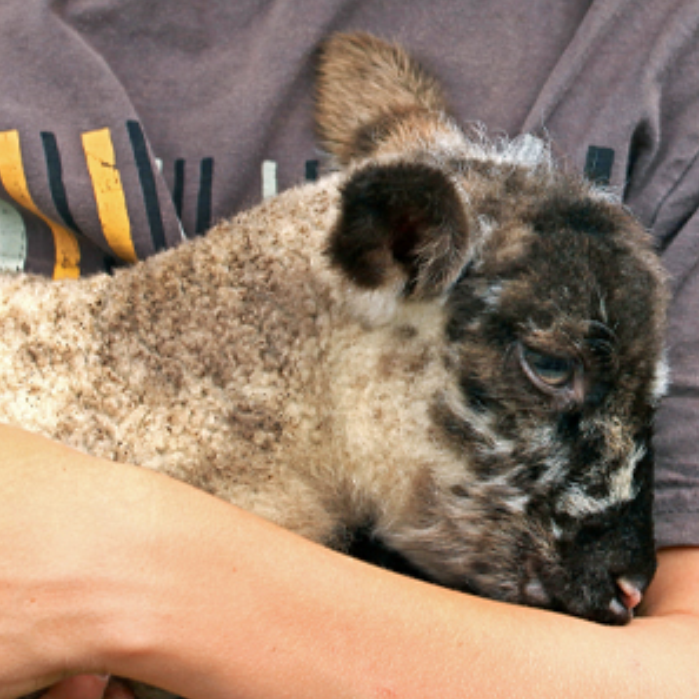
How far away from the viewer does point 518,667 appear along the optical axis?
2225mm

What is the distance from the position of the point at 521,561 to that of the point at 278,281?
616mm

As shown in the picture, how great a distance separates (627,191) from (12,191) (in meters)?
1.04

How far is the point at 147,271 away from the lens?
8.80 feet

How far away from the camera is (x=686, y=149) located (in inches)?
101

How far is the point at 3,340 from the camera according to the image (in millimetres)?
2617

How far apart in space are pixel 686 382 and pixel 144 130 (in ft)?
3.30

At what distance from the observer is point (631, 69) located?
2597 mm

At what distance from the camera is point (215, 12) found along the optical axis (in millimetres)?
2757

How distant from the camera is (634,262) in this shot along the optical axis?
2535 millimetres

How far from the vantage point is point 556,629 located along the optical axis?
2.27 m

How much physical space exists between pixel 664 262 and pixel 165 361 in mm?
843

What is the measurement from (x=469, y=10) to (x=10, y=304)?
94 centimetres

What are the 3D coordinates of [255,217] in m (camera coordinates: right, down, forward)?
(-0.16, -0.23, 2.69)

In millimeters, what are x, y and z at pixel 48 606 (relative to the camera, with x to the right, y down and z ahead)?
(-397, 337, 2152)

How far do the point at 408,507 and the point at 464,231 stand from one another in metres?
0.50

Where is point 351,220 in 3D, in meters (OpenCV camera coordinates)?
(0.00, -0.20, 2.40)

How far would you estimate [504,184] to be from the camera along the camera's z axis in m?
2.62
